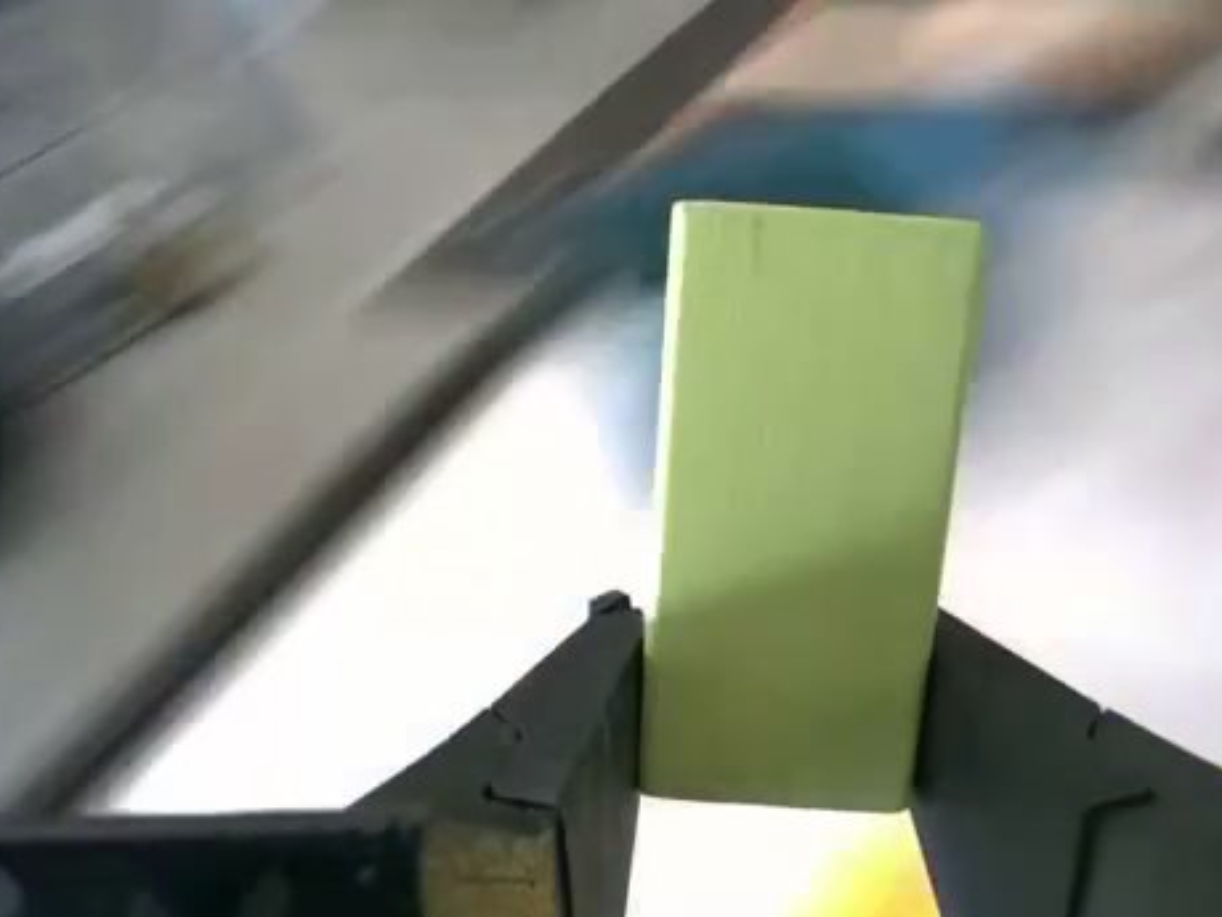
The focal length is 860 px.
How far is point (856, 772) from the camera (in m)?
0.092
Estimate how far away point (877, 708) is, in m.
0.090
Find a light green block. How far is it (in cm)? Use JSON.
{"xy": [814, 493], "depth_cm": 8.8}
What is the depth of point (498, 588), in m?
0.382
